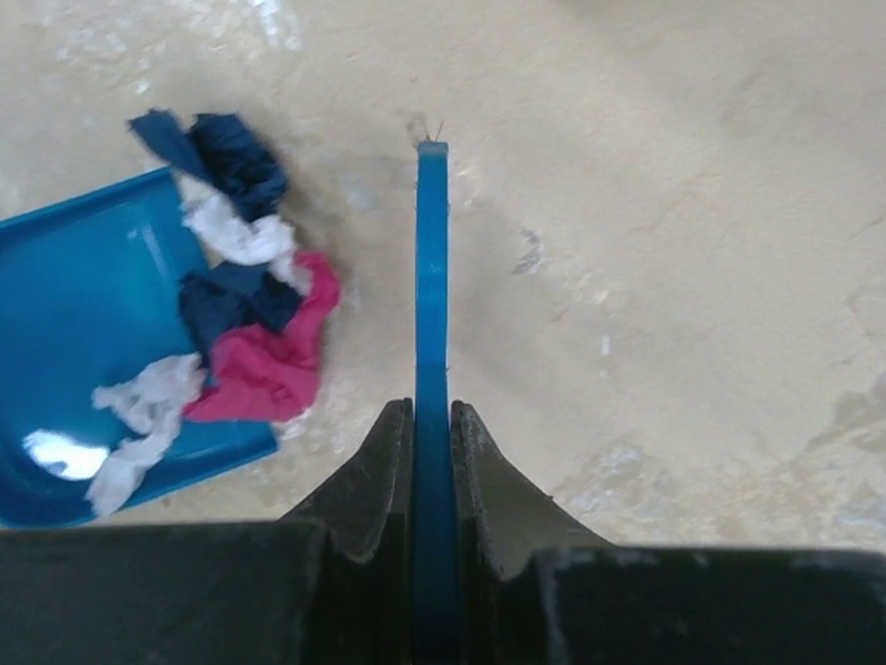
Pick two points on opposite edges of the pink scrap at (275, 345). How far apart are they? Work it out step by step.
True size ≈ 3.7 cm
Endpoints: (237, 329), (320, 365)
Size in the image = sqrt((320 - 237)^2 + (365 - 329)^2) = 90 px
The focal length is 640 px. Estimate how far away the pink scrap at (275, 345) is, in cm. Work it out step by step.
Distance = focal length * true size / size in the image = 640 * 3.7 / 90 = 26.3 cm
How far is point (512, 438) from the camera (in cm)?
29.7
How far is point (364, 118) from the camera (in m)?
0.255
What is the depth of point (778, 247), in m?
0.283
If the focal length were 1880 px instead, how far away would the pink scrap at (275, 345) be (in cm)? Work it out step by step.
Distance = focal length * true size / size in the image = 1880 * 3.7 / 90 = 77.3 cm
